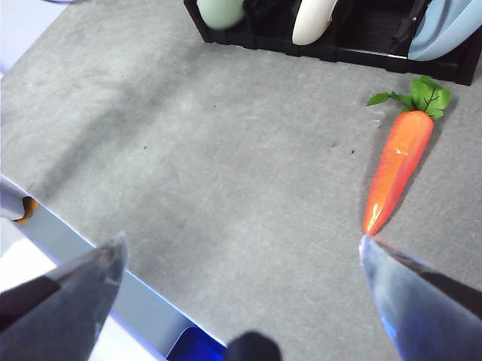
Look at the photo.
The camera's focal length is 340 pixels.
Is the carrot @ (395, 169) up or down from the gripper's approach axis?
down

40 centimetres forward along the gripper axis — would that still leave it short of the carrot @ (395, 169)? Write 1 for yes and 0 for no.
0

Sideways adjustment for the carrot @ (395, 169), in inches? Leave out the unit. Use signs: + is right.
5.9

